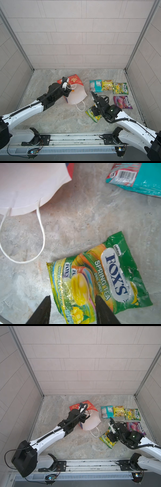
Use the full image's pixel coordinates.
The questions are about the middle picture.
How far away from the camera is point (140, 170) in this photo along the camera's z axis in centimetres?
20.0

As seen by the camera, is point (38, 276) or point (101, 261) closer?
point (101, 261)

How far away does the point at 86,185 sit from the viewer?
0.762 feet

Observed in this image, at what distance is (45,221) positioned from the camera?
0.224m

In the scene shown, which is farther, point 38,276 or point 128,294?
point 38,276

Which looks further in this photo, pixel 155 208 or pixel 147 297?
pixel 155 208

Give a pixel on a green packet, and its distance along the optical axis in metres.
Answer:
(99, 278), 0.165 metres

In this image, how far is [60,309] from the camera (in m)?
0.157

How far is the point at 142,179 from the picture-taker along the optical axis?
200 mm

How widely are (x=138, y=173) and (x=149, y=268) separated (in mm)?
181

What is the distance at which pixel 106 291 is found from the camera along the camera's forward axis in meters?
0.167

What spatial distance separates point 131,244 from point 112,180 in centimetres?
14.2

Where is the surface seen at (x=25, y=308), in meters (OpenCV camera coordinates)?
(-0.129, 0.140, 0.193)

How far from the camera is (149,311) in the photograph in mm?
183

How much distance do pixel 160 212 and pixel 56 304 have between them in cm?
27.6

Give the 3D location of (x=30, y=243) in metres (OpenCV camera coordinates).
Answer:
(-0.128, 0.000, 0.218)

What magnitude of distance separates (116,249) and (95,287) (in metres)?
0.078

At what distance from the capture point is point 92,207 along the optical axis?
0.730 ft
